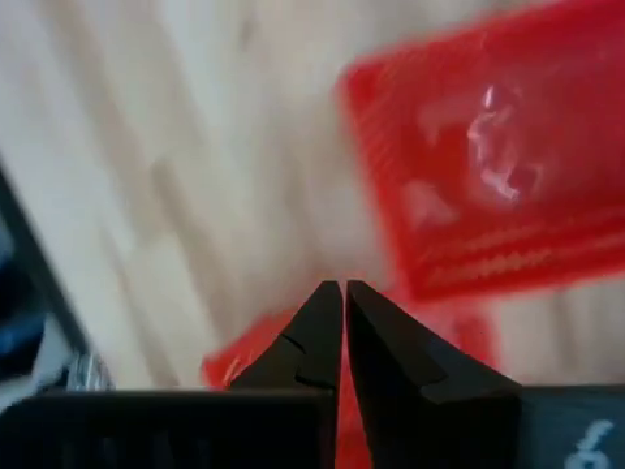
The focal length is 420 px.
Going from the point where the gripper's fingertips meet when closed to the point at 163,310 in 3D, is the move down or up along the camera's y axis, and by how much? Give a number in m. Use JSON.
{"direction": "down", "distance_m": 0.034}

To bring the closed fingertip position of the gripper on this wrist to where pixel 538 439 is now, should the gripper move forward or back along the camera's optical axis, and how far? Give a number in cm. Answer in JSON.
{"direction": "back", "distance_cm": 7.4}

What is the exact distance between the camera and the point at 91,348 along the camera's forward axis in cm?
30.9

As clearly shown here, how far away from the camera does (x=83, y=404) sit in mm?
35

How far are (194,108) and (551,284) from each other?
0.219 metres

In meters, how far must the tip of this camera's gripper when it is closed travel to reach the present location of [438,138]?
0.152

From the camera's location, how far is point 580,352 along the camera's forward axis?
24.9 cm

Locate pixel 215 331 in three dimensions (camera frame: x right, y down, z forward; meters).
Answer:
(-0.066, 0.066, 0.288)

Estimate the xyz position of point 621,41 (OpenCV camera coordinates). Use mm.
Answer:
(148, -93, 202)

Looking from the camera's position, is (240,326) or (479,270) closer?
(479,270)

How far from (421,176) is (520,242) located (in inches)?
2.63

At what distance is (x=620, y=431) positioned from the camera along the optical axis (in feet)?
0.116

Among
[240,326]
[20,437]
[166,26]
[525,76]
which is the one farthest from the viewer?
[240,326]

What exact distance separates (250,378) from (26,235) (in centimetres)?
29.9

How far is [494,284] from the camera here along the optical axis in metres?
0.226

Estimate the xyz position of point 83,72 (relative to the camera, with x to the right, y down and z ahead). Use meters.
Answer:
(-0.139, -0.099, 0.257)

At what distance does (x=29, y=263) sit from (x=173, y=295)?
4.27 inches

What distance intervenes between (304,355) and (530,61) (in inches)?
8.43

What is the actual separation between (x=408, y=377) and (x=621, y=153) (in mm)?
219

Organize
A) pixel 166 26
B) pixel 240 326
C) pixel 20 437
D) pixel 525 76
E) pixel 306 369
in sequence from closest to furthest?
1. pixel 20 437
2. pixel 306 369
3. pixel 525 76
4. pixel 166 26
5. pixel 240 326

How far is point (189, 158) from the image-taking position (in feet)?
0.856

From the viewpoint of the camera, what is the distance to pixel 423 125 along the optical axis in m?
0.231

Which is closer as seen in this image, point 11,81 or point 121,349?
point 11,81

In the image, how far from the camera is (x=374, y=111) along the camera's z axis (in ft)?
0.767

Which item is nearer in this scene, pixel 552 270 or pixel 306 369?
pixel 306 369

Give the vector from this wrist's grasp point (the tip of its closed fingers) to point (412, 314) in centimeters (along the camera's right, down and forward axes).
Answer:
(4.4, 2.6, 12.6)

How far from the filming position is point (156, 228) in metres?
0.277
